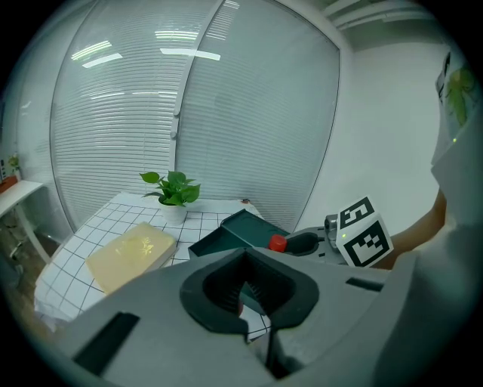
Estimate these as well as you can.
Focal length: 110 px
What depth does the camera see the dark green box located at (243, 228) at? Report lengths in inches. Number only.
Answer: 14.4
